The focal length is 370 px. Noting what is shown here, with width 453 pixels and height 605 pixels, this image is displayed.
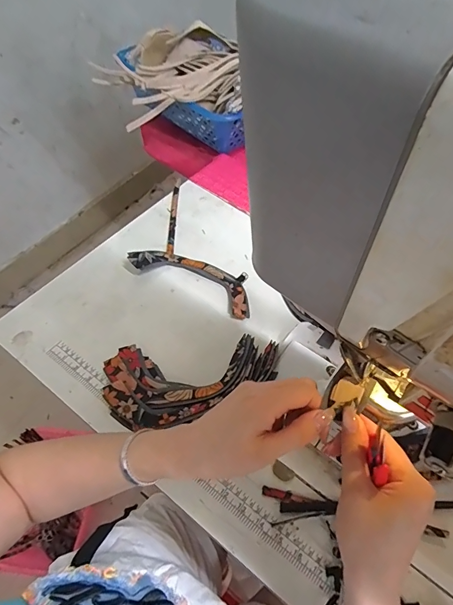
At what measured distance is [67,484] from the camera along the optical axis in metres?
0.329

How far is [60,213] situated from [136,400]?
130.8cm

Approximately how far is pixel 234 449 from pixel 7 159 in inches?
54.60

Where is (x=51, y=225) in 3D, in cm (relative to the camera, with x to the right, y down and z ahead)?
(-68.6, -29.7, 155.0)

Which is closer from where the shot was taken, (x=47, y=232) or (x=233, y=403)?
(x=233, y=403)

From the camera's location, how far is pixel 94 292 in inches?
22.69

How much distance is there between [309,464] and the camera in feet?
1.407

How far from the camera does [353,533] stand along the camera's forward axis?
24.0 centimetres

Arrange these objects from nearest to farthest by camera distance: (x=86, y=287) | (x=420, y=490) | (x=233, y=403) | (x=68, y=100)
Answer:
(x=420, y=490), (x=233, y=403), (x=86, y=287), (x=68, y=100)

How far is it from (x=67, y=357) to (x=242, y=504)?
0.994 feet

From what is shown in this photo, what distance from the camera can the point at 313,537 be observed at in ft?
1.268

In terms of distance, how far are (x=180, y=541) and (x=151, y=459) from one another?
0.323 meters

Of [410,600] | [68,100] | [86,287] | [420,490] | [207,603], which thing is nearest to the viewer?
[420,490]

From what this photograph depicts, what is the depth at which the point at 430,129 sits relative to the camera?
8.5 centimetres

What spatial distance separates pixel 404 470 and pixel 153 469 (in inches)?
7.67

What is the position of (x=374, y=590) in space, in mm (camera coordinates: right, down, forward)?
(98, 191, 228)

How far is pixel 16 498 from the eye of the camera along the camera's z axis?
1.075 ft

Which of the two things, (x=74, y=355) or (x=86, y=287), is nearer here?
(x=74, y=355)

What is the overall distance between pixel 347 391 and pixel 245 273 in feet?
1.081

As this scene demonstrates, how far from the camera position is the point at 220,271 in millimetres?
597

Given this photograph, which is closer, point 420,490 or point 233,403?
point 420,490

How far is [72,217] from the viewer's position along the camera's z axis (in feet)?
5.265

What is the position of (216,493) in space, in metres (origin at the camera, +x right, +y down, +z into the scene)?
(-0.010, 0.223, 0.418)
